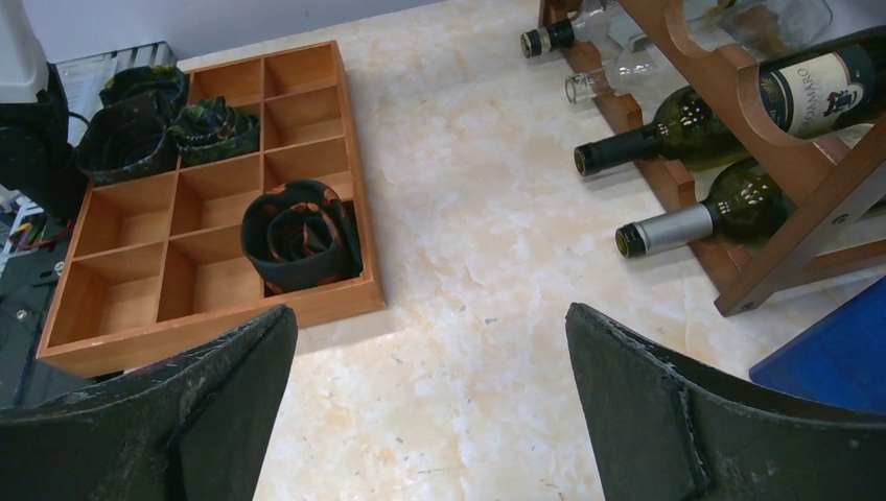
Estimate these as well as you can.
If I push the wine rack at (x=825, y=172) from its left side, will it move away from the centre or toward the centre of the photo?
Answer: Away from the centre.
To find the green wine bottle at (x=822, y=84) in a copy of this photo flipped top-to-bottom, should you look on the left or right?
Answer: Right.
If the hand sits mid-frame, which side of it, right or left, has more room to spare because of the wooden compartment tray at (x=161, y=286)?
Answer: Right.
